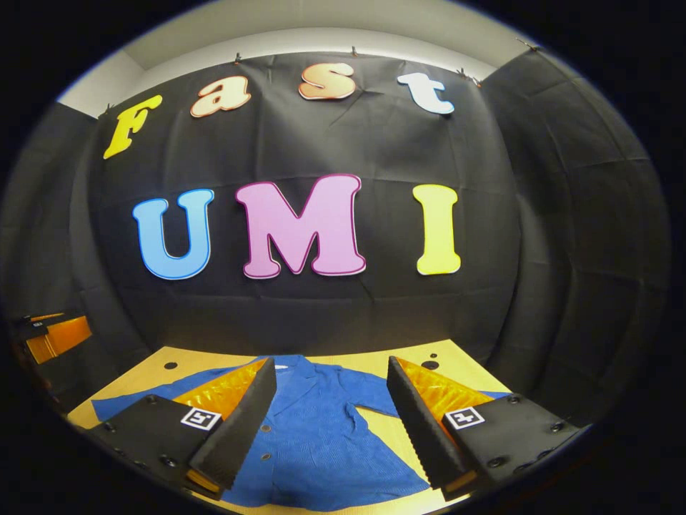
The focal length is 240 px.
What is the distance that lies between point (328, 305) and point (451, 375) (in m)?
0.45

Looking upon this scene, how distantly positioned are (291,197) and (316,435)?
675 millimetres

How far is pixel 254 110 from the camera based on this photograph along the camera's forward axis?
57.3 cm

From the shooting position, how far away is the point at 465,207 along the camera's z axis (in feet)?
2.20

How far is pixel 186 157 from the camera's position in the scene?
0.56 m

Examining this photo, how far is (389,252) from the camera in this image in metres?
0.66

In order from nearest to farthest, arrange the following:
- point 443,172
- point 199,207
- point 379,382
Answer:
point 379,382
point 199,207
point 443,172

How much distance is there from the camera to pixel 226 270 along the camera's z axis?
2.076 ft

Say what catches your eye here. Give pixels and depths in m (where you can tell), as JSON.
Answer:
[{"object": "yellow counter", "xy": [157, 372], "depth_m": 0.472}, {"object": "blue jacket", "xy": [314, 443]}]

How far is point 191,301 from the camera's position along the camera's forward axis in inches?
25.04

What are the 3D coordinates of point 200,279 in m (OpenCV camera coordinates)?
(-0.453, 0.077, 0.627)

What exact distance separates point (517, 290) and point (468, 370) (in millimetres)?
431

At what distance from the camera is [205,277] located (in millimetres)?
628

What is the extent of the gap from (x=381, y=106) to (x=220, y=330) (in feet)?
3.43

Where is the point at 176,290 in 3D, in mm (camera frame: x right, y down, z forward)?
(-561, 122, 622)

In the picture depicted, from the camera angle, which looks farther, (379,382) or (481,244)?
(481,244)

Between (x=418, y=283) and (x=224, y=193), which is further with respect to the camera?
(x=418, y=283)

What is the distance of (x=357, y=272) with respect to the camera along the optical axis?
66.2cm
